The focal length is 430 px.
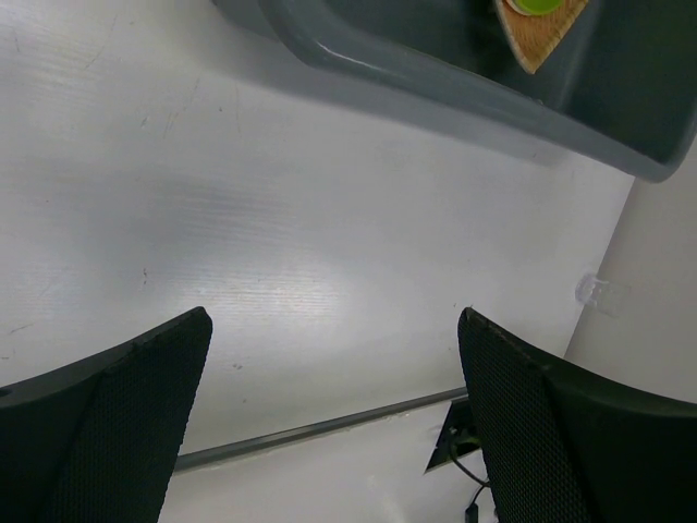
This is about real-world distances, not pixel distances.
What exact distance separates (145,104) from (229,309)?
0.535ft

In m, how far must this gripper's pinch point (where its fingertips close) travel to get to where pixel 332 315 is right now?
0.27

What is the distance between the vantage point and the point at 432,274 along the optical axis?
0.49m

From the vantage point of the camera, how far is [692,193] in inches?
28.07

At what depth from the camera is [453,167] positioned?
45.4cm

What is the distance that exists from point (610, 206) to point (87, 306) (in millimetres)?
786

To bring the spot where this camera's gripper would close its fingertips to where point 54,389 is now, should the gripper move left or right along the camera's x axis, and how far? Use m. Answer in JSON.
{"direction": "left", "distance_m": 0.048}

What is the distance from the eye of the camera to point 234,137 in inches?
11.93

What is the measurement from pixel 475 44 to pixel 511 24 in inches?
1.77

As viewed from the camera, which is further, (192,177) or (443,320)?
(443,320)

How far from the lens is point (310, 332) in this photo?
0.41 meters

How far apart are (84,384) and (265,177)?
262 millimetres

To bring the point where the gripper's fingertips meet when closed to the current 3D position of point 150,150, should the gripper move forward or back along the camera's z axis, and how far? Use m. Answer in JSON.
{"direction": "forward", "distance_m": 0.123}

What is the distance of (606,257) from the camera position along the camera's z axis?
799 millimetres

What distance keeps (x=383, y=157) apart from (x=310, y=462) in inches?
13.10

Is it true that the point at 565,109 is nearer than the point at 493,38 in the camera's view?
No

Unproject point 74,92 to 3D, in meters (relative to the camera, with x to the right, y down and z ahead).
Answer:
(-0.155, -0.098, 0.239)

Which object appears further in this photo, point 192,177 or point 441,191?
point 441,191

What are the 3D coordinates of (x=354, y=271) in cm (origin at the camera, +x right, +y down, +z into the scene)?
(0.6, 0.6, 41.8)

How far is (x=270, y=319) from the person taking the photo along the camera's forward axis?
377 mm

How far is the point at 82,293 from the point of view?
0.909 feet

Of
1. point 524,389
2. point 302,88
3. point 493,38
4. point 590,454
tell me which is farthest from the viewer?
point 493,38

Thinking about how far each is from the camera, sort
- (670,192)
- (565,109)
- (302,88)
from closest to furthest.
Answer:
(302,88)
(565,109)
(670,192)

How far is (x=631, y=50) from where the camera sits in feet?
1.52

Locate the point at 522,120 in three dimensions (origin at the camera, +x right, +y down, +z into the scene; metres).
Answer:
(0.108, -0.090, 0.266)

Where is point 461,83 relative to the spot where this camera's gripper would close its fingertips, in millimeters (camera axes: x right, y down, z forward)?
(65, -111, 72)

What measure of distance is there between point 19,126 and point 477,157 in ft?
1.33
